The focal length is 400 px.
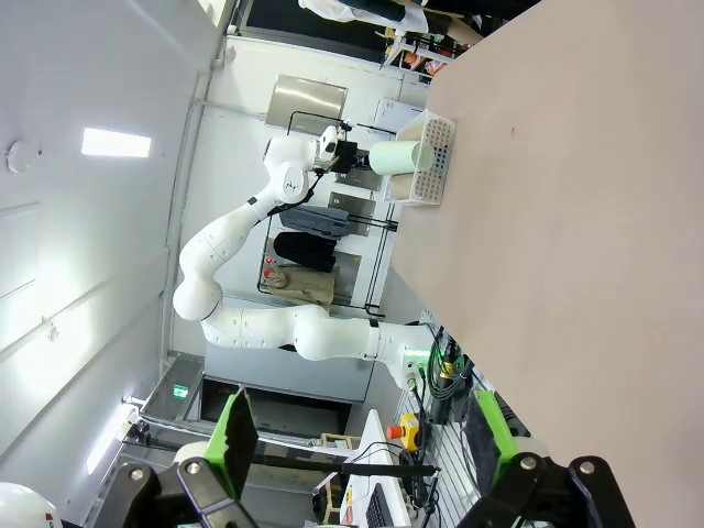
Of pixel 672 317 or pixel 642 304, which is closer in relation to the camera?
pixel 672 317

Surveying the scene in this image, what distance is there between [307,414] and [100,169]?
3.940 metres

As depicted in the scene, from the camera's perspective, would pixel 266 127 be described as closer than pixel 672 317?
No

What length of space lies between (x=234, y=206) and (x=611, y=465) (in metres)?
4.059

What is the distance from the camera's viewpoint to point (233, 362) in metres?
4.091

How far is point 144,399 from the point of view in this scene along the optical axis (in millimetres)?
3632

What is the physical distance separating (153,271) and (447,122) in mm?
3377

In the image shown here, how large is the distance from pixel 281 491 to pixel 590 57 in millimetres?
3540

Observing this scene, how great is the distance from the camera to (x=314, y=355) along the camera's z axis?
967mm

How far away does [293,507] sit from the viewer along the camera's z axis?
2975 mm

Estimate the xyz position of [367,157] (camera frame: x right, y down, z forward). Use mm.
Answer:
(37, -319, 1024)

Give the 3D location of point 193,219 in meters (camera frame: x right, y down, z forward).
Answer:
(-1.688, -0.621, 3.942)

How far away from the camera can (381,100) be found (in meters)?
3.759

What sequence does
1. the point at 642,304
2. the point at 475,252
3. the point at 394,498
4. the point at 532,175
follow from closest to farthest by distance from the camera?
the point at 642,304
the point at 532,175
the point at 475,252
the point at 394,498

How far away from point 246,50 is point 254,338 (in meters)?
3.707

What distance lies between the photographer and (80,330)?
220.9cm

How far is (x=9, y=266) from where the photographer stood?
139.6 cm

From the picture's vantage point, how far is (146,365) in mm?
3620

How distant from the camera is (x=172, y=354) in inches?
170.86

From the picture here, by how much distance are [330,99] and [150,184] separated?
6.409 ft

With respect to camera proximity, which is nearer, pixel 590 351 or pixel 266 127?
pixel 590 351

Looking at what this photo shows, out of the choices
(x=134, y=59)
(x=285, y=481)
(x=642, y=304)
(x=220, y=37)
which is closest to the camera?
(x=642, y=304)

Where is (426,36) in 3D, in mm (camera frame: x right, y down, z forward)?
(541, -1805, 2576)
